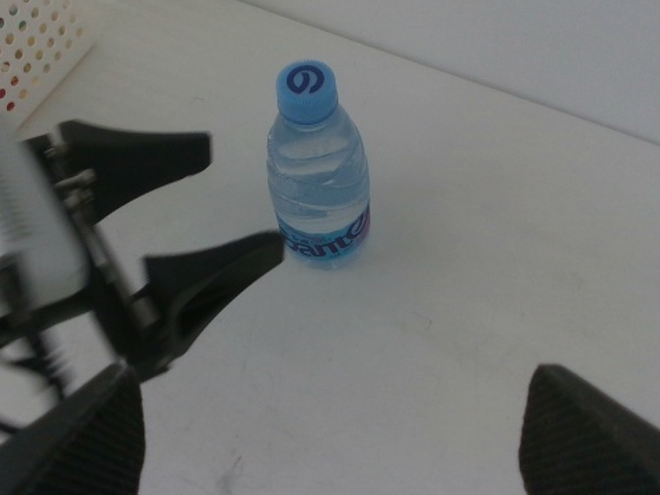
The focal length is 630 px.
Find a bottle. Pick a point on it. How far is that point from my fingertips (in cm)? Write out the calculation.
Where the fingertips would meet: pixel (333, 411), depth ≈ 11.9 cm
Bottle: pixel (318, 169), depth ≈ 34.2 cm
Forward = object depth - fingertip depth = 34.2 - 11.9 = 22.3 cm
Right of the fingertips ≈ 0.4 cm
Down from the fingertips ≈ -7.2 cm
Distance = √(forward² + right² + down²) = √(22.3² + 0.4² + (-7.2)²) = 23.4 cm
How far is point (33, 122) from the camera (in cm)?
54.4
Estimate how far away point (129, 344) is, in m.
0.245
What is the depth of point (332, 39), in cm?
56.9
